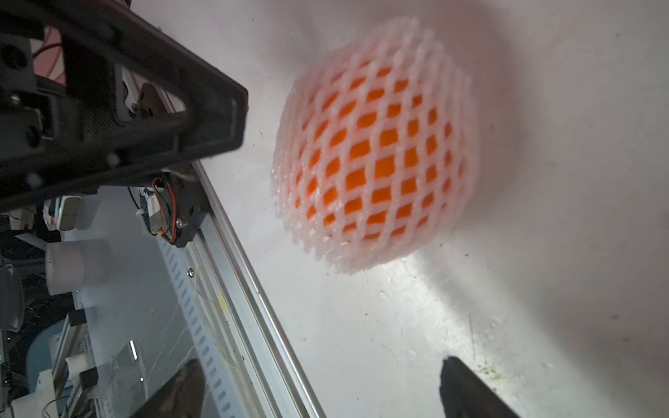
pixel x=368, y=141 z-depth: 9.6 cm
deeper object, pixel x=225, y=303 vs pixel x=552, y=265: Pixel x=225, y=303
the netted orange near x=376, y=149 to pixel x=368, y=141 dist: 0.4 cm
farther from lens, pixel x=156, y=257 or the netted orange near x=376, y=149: Pixel x=156, y=257
